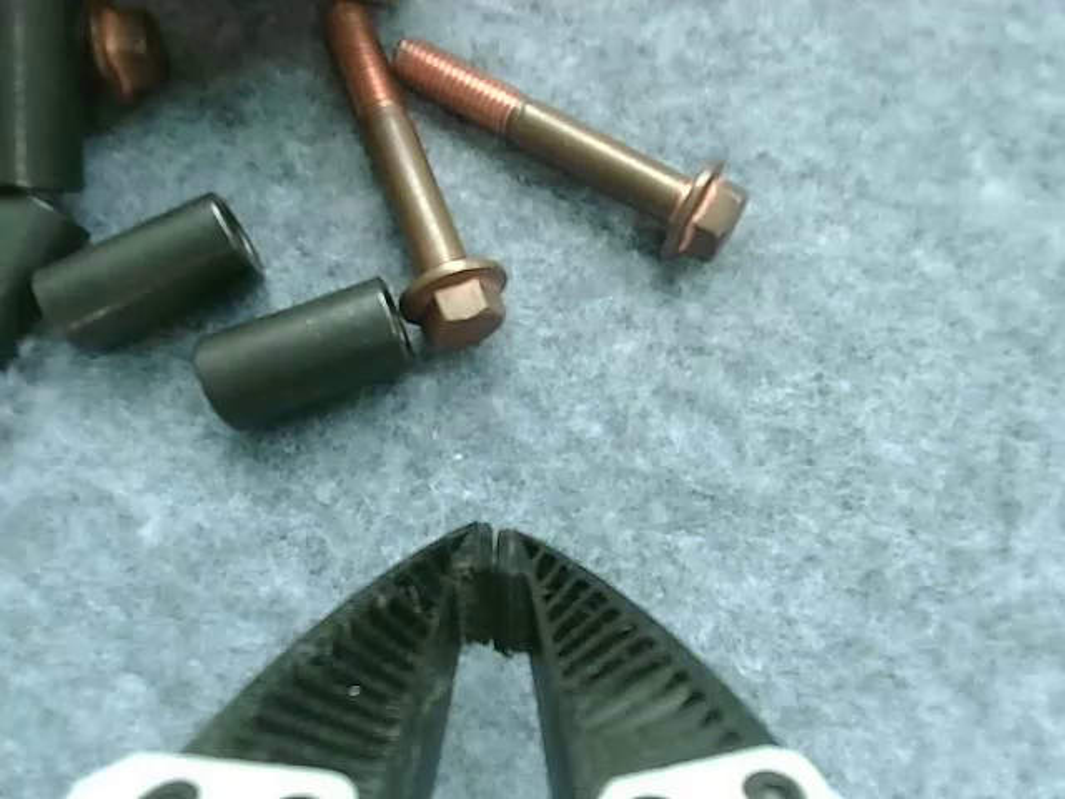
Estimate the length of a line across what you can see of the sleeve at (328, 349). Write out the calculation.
Actual size ≈ 3.5 cm
Endpoints: (205, 393), (401, 324)
Size in the image = √((401 − 205)² + (393 − 324)²) = 208 px
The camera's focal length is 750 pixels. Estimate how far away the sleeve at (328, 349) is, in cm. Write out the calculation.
Depth = focal length × actual size ÷ size in the image = 750 × 3.5 ÷ 208 = 12.6 cm
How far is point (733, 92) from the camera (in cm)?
15.5
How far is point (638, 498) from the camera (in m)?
0.14
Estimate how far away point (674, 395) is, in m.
0.14
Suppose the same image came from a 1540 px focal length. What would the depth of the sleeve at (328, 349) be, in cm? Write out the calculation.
Depth = focal length × actual size ÷ size in the image = 1540 × 3.5 ÷ 208 = 25.9 cm
